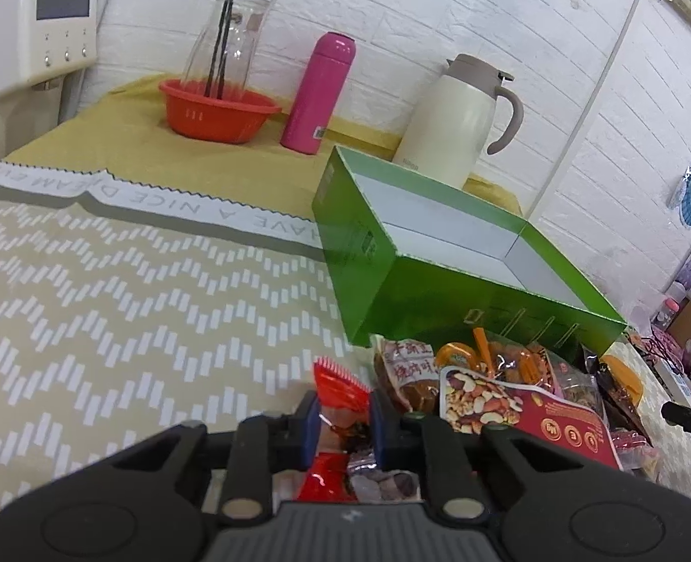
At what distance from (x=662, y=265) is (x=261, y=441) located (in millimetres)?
1455

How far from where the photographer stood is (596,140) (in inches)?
27.68

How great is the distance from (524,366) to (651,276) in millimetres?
1247

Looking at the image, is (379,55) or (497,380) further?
(379,55)

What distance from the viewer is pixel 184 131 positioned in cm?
44.6

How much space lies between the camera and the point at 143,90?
51.0cm

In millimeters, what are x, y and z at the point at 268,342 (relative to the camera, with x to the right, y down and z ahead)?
(-44, 34, 209)

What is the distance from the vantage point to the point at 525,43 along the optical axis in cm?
57.0

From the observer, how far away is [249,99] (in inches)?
21.49

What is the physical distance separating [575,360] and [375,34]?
581 mm

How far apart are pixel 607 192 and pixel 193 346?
1010mm

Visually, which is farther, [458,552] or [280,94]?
[280,94]

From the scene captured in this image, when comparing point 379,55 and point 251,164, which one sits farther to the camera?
point 379,55

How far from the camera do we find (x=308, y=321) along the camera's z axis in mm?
237

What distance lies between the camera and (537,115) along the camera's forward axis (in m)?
0.664

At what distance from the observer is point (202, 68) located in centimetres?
43.1

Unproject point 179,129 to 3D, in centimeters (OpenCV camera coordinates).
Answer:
(-22.4, -20.7, 44.7)
